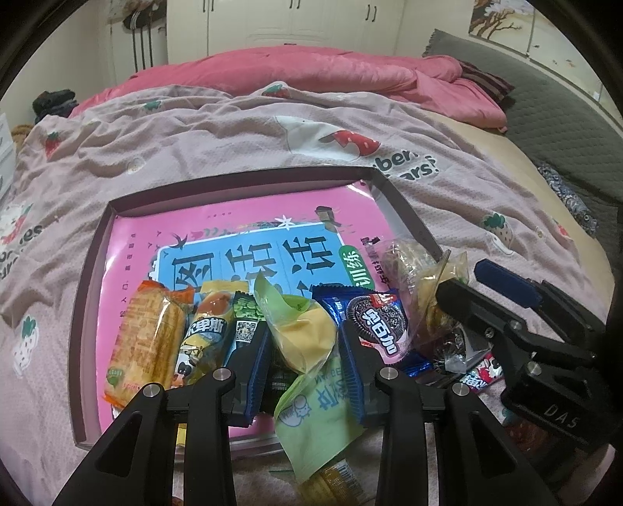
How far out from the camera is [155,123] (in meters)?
0.29

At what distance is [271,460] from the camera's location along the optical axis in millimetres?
111

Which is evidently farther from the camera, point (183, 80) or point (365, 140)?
point (183, 80)

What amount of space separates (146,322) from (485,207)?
389 mm

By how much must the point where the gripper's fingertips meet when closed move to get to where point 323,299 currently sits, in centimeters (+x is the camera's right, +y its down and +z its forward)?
(1.1, -1.4, 2.0)

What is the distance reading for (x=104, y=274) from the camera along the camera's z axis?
0.16 m

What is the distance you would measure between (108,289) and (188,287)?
0.262 ft

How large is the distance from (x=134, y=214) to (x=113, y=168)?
0.456 ft

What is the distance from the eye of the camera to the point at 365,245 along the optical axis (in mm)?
217

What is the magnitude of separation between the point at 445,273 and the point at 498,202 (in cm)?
25.7

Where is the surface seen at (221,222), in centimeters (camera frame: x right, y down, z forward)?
(-8.0, -4.2, 21.4)

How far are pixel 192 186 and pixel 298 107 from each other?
25.9 cm

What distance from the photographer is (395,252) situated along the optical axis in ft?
0.59

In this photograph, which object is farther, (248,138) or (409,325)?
(248,138)

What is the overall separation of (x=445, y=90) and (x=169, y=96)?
1052 mm

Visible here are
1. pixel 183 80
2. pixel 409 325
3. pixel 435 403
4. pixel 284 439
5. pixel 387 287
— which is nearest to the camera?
pixel 435 403

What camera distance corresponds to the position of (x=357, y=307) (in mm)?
151

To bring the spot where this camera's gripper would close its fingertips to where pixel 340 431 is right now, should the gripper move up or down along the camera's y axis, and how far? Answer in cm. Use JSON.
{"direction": "down", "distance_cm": 4.7}

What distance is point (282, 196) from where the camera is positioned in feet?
0.79

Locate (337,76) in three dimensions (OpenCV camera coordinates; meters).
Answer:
(0.086, -0.532, 0.512)

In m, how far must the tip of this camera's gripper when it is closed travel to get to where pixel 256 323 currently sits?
0.03

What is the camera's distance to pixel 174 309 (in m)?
0.14

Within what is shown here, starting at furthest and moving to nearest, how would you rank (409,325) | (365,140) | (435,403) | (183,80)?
(183,80) → (365,140) → (409,325) → (435,403)

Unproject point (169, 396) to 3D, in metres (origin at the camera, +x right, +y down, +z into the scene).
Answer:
(-0.048, 0.046, 0.066)

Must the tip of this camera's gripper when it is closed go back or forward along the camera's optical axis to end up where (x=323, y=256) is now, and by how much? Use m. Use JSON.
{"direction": "forward", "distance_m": 0.074}

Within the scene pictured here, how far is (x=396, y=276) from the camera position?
0.573 ft

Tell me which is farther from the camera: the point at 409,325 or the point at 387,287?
the point at 387,287
